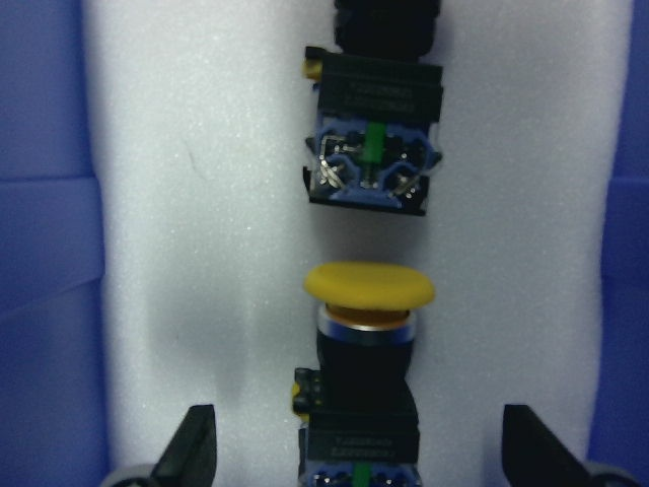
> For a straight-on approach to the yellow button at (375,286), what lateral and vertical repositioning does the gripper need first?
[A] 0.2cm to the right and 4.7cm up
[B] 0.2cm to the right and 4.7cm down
A
